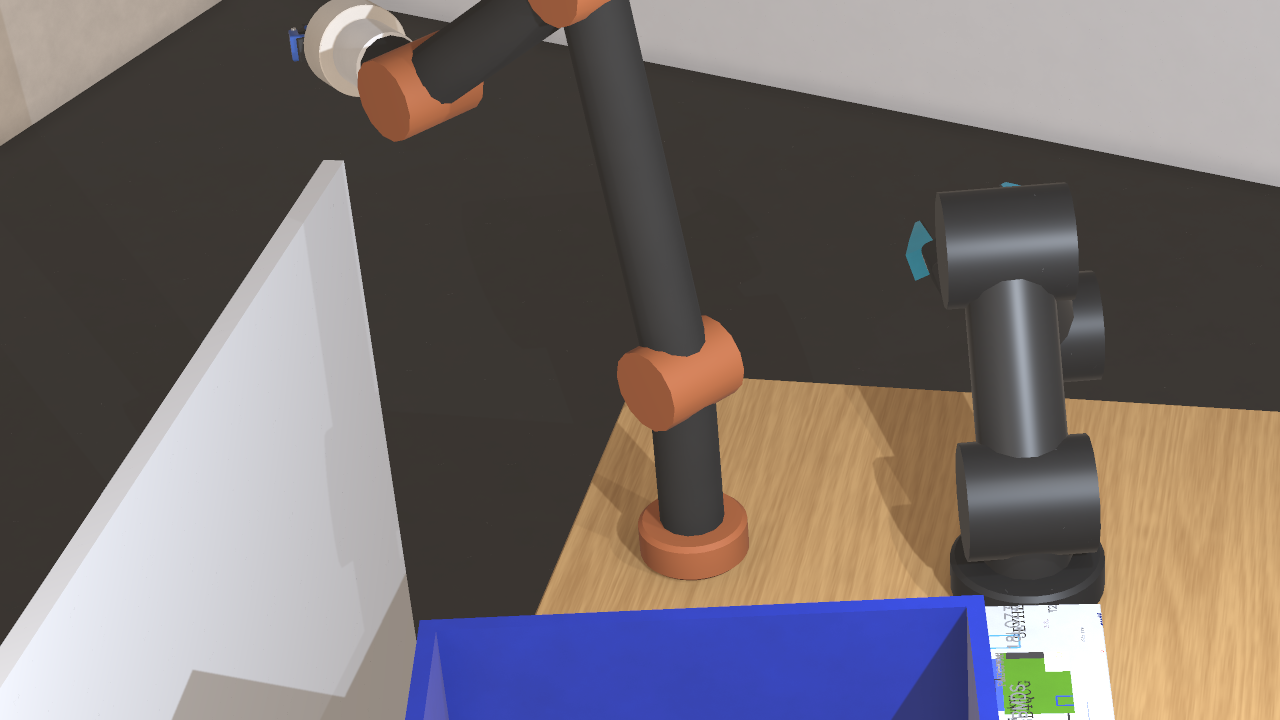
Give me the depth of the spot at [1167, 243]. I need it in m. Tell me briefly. It's roughly 4.32 m from the lens.
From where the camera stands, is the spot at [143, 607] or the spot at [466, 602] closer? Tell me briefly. Looks like the spot at [143, 607].
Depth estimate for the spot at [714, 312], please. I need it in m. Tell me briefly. Approximately 4.25 m.
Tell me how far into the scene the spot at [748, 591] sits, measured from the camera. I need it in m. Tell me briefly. It's 2.38 m away.
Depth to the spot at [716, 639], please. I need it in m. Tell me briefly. Its depth is about 2.00 m.
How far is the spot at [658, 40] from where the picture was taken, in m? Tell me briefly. About 4.94 m from the camera.
